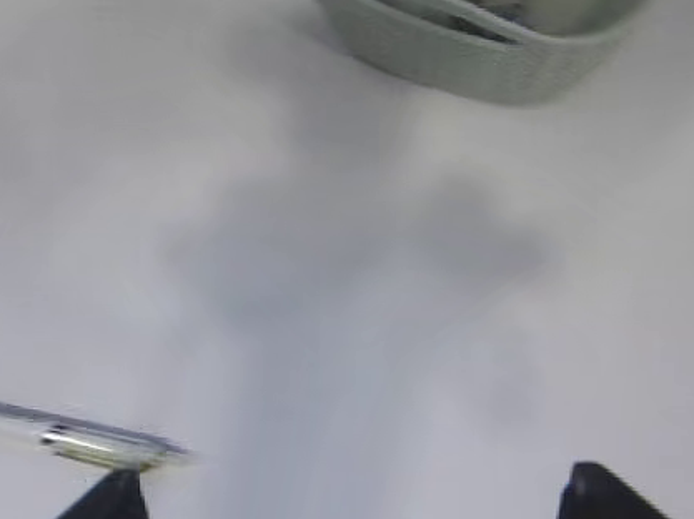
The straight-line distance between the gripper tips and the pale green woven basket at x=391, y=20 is twenty-four centimetres.
